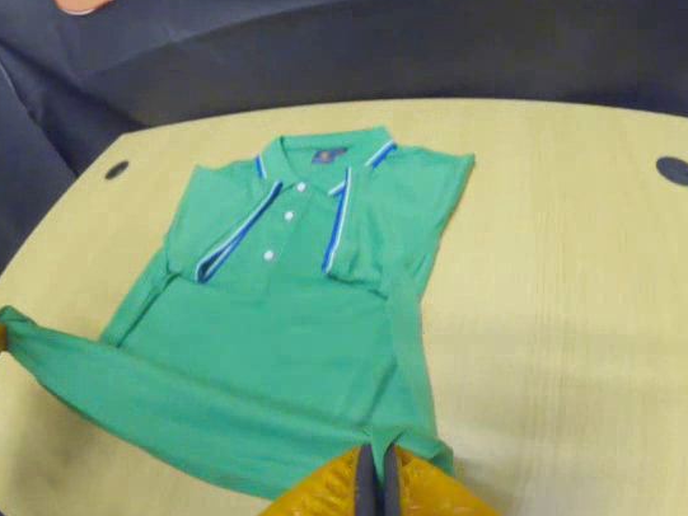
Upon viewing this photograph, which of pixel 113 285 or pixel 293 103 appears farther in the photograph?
pixel 293 103

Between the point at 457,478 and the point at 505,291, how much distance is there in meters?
0.164

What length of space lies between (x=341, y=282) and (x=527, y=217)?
7.20 inches

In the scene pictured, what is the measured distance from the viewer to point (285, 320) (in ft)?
1.093

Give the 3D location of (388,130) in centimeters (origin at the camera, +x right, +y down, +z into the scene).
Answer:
(5.6, -19.1, 51.5)

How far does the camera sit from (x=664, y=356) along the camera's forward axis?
22.0cm

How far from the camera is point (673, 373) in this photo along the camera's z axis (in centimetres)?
20.9

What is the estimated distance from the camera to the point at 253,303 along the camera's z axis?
354 millimetres

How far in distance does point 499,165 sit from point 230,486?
423 mm

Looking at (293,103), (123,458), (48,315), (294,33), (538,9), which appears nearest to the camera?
(123,458)

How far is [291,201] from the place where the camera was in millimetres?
443

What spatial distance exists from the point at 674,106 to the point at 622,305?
0.402 metres

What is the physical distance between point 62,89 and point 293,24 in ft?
1.861

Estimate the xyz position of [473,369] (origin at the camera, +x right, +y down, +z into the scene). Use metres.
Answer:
(0.089, 0.087, 0.263)

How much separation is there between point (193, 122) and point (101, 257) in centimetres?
36.4

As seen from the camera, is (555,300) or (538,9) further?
(538,9)

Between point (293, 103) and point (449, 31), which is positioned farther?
point (293, 103)

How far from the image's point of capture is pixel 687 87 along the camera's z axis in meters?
0.357

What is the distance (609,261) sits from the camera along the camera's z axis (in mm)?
291

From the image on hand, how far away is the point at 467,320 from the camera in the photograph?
29.2 centimetres

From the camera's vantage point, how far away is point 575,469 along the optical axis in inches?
7.51

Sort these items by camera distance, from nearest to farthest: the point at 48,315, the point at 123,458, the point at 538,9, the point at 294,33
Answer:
the point at 123,458
the point at 538,9
the point at 48,315
the point at 294,33

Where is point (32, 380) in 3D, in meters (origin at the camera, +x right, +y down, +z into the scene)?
(-0.377, 0.159, 0.363)
